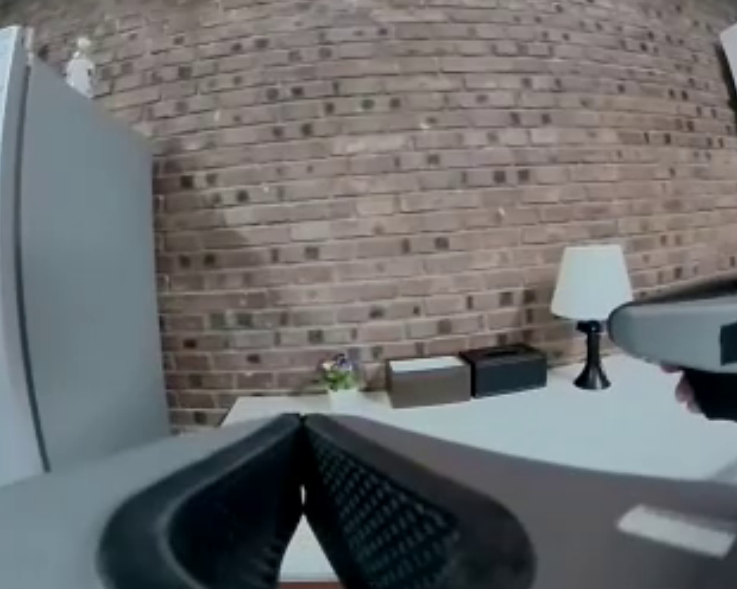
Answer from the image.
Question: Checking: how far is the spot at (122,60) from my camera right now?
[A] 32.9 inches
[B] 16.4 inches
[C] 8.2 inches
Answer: [A]

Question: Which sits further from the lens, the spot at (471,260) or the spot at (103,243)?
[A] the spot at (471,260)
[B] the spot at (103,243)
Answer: [A]

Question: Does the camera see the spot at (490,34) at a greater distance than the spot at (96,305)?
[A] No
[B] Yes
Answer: [B]

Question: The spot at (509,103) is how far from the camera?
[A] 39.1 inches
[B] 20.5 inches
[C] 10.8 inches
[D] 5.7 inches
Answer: [A]

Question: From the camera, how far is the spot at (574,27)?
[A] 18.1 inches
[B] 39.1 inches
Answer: [B]

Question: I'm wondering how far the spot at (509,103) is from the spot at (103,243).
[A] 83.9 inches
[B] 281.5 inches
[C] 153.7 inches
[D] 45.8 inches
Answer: [D]

